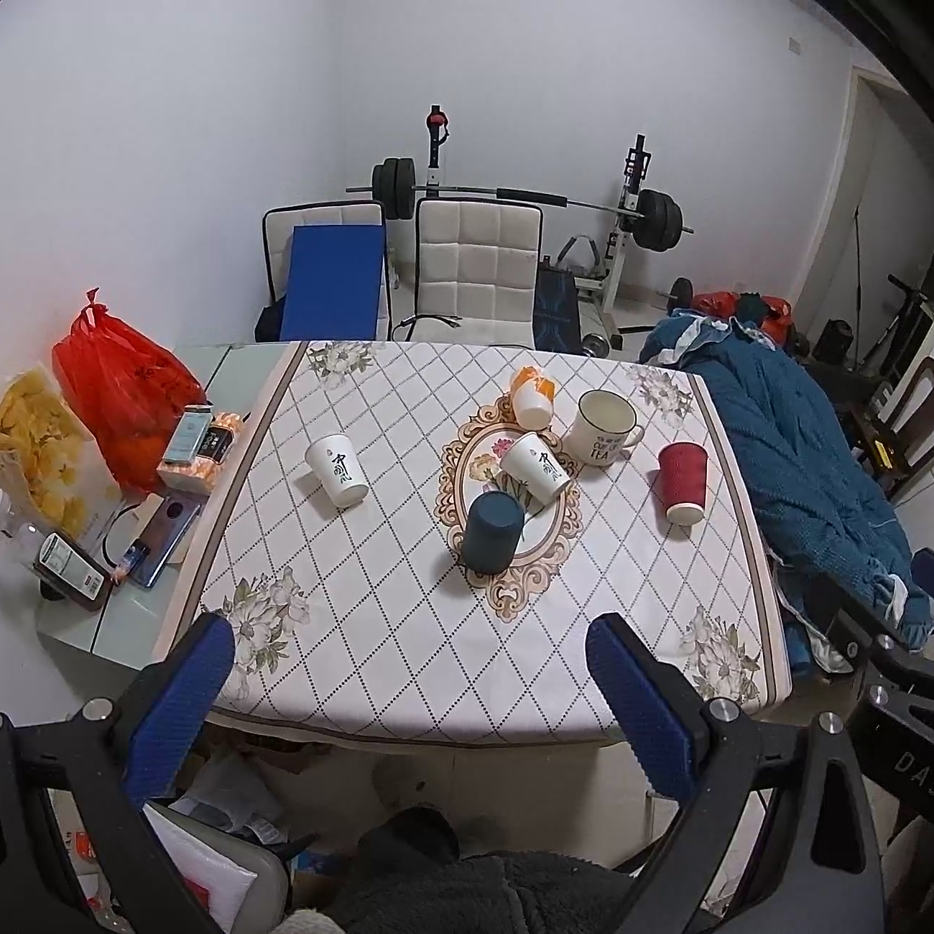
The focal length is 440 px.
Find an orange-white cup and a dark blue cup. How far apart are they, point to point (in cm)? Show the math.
Orange-white cup: at (531, 397), depth ~ 65.3 cm
Dark blue cup: at (493, 531), depth ~ 47.9 cm
Offset in the image plane ~ 21.0 cm
Depth offset = 65.3 - 47.9 = 17.4 cm
Distance = sqrt(offset in the image plane**2 + depth offset**2) = sqrt(21.0**2 + 17.4**2) = 27.3 cm
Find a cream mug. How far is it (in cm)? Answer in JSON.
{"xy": [601, 426], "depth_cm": 58.6}
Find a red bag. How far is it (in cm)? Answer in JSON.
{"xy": [124, 394], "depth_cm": 57.5}
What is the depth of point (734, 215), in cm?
165.3
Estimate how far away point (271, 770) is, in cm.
96.1
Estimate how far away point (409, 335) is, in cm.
135.5
